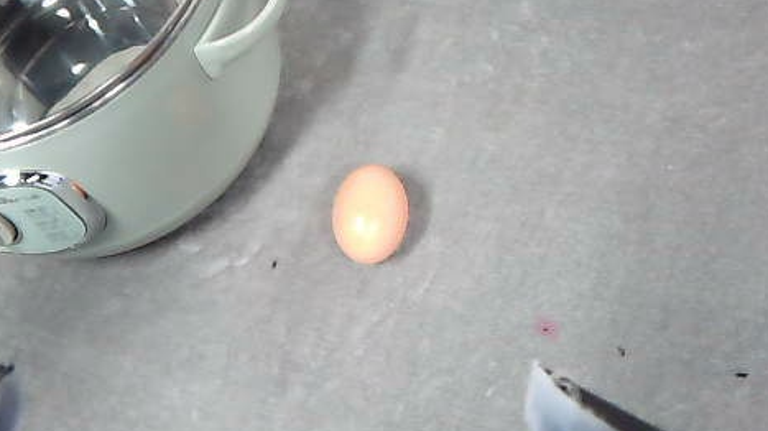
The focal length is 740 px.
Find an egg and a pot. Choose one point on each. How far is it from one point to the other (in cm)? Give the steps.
Egg: pixel (369, 214), depth ≈ 40.1 cm
Pot: pixel (130, 129), depth ≈ 37.5 cm
Gap in the image plane ≈ 13.1 cm
Depth gap = 40.1 - 37.5 = 2.6 cm
Distance = √(gap in the image plane² + depth gap²) = √(13.1² + 2.6²) = 13.4 cm
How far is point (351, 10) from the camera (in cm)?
51.9
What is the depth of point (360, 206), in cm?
40.3
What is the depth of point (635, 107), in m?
0.425
